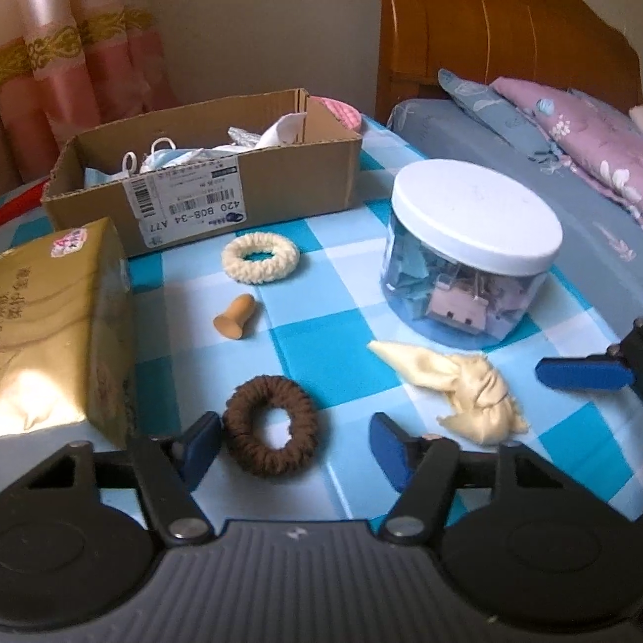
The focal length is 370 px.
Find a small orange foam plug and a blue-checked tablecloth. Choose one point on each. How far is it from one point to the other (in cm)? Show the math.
Small orange foam plug: at (235, 322), depth ≈ 19.5 cm
Blue-checked tablecloth: at (326, 356), depth ≈ 19.5 cm
Offset across the image ≈ 5.2 cm
Depth offset = 19.5 - 19.5 = 0.0 cm
Total distance = √(offset across the image² + depth offset²) = √(5.2² + 0.0²) = 5.2 cm
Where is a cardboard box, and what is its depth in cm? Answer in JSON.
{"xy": [251, 182], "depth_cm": 23.7}
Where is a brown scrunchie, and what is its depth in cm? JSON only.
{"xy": [271, 425], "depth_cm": 16.8}
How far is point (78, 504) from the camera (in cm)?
5.9
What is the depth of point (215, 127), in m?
0.313
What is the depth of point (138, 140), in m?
0.295
